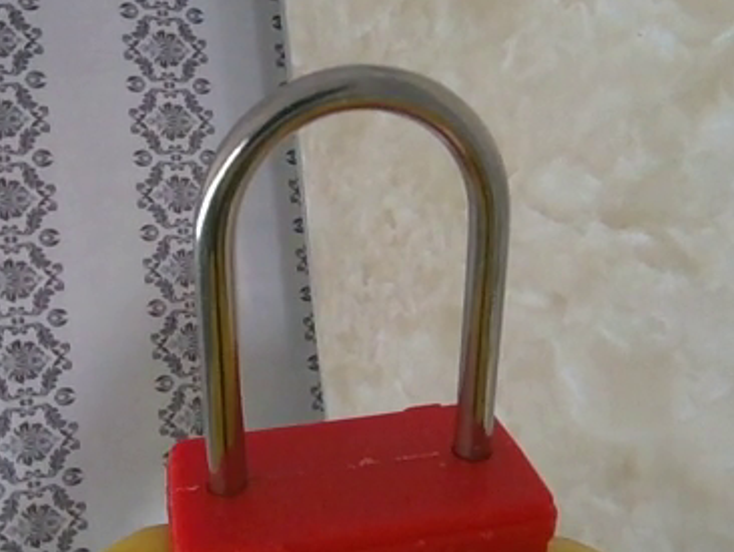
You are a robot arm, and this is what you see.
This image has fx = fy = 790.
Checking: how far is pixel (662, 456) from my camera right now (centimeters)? 34.0
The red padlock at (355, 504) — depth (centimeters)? 7.7
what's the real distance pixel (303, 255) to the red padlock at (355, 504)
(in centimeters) 61.1
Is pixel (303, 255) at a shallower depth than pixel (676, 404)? No.
